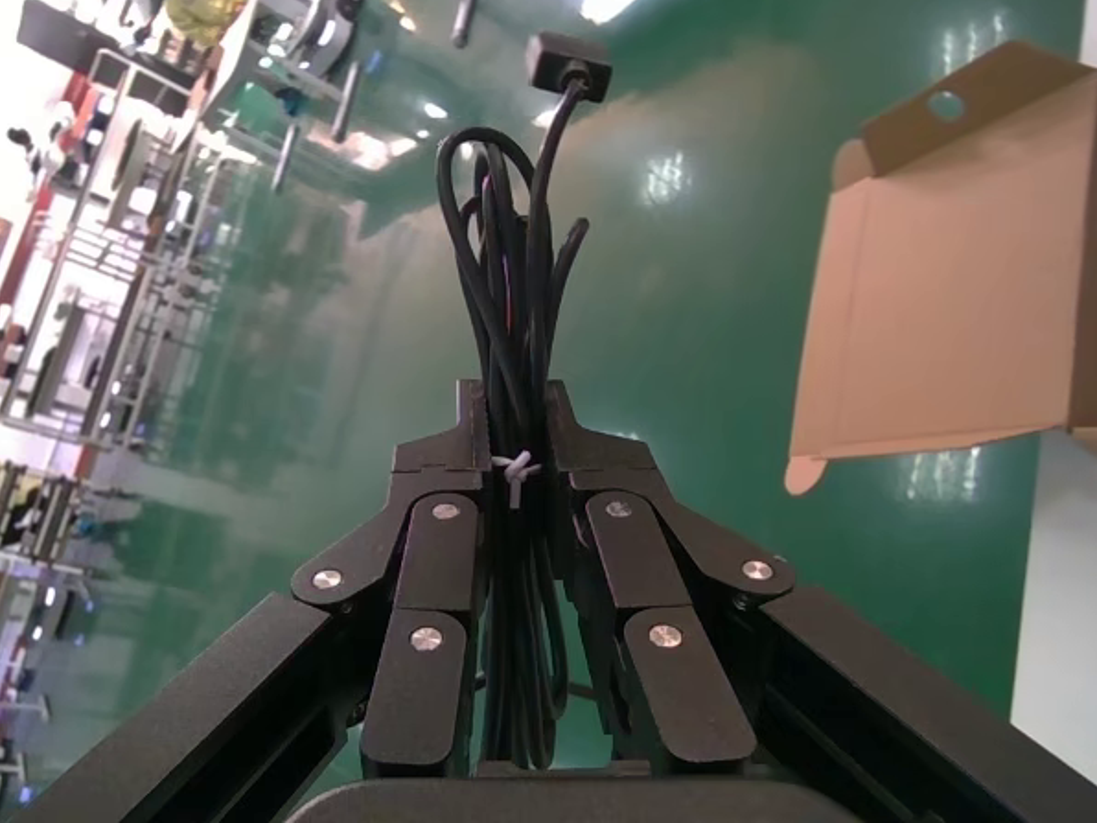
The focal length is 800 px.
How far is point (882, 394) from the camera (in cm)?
56.6
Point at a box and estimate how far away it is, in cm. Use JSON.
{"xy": [963, 343], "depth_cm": 51.3}
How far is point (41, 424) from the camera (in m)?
6.082
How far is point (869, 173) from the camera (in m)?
0.643
